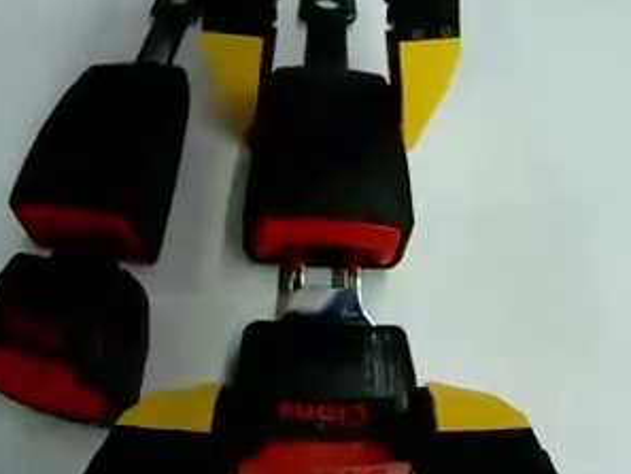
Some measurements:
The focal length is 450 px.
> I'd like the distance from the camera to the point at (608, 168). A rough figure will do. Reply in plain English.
The depth is 19 cm.
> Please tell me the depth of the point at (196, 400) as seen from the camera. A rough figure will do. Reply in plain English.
It's roughly 10 cm from the lens.
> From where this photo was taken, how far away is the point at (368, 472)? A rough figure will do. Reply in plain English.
Depth: 11 cm.
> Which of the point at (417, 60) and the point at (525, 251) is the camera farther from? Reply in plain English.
That would be the point at (525, 251).
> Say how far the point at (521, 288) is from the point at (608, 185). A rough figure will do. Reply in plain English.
Roughly 8 cm in a straight line.
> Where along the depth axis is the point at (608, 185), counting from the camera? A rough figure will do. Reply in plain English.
The point at (608, 185) sits about 18 cm away.
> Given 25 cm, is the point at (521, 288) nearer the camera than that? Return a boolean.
true
